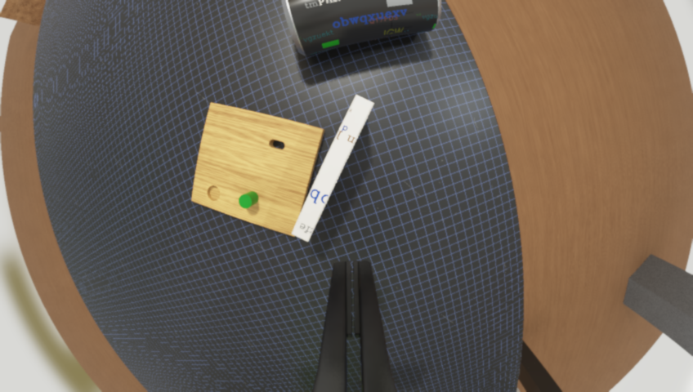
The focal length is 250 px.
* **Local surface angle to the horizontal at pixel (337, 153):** 0 deg
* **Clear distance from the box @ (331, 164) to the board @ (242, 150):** 0.6 cm
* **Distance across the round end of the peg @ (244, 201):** 1.3 cm
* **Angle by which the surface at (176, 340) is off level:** 0 deg
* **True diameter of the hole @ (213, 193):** 1.6 cm
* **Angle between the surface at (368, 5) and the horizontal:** 32 deg
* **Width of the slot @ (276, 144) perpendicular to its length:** 0.8 cm
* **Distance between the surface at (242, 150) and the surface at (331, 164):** 11.0 cm
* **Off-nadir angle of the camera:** 11 deg
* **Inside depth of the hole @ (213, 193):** 0.5 cm
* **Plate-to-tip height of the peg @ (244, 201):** 1.7 cm
